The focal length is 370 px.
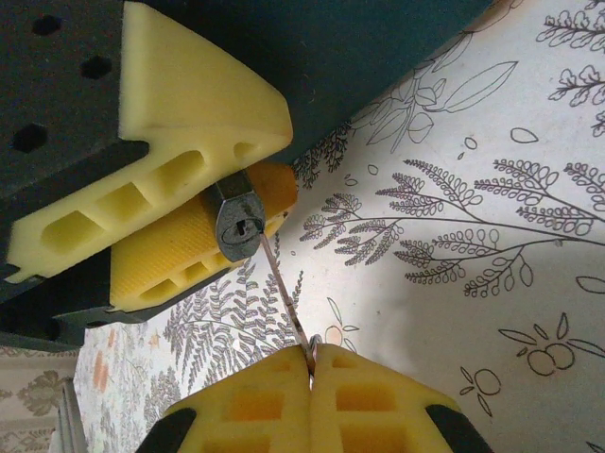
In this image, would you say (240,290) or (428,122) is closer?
(428,122)

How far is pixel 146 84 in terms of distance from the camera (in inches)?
2.50

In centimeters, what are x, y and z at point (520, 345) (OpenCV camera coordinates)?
(4.6, 2.6, 7.9)

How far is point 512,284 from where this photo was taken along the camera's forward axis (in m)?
0.08

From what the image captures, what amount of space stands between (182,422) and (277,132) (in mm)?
63

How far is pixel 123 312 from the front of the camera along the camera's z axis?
10.5 centimetres

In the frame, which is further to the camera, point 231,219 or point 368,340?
point 368,340

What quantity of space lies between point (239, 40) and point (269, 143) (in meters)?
0.03

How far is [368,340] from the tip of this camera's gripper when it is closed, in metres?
0.03

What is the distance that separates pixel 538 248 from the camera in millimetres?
80

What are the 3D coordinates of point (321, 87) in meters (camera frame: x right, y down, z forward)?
(0.005, -0.043, 0.114)

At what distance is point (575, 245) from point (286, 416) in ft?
0.22

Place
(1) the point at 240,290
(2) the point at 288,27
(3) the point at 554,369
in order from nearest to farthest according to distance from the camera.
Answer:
(3) the point at 554,369 → (2) the point at 288,27 → (1) the point at 240,290

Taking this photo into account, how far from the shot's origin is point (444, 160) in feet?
0.34

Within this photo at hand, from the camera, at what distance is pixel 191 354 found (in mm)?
214

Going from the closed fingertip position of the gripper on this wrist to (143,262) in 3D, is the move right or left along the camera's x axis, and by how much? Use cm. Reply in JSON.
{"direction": "left", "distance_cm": 4.4}

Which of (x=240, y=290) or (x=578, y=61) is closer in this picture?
(x=578, y=61)

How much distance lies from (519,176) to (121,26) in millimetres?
89

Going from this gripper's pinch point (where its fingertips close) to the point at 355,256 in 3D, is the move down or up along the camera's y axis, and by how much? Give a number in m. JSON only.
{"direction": "up", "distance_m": 0.026}

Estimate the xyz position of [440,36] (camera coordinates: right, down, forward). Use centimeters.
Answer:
(3.8, -5.4, 10.3)

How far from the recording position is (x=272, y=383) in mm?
72

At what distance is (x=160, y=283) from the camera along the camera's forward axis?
0.11 meters

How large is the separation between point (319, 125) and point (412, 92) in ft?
0.11

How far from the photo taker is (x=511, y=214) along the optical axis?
8.6 cm

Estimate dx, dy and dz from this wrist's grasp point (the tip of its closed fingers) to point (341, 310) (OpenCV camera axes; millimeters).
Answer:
(11, -7, 31)

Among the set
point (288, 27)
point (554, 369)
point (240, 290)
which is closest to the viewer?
point (554, 369)
